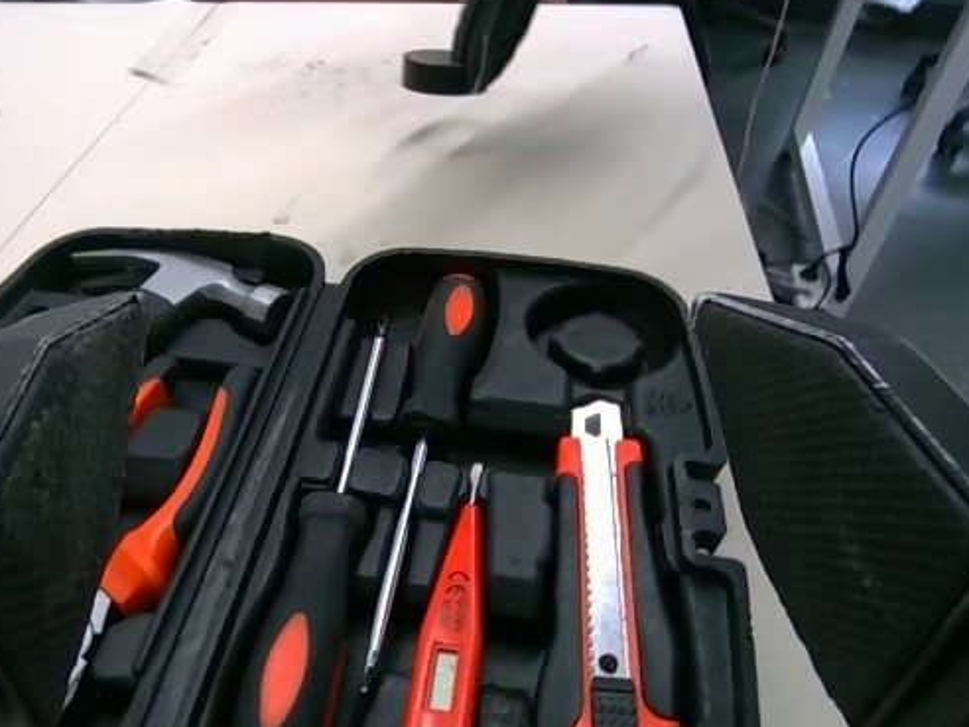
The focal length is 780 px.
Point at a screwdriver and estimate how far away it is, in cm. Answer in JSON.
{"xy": [440, 722], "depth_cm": 19.4}
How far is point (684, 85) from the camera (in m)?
0.520
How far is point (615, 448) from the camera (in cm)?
26.6
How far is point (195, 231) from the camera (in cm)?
36.0
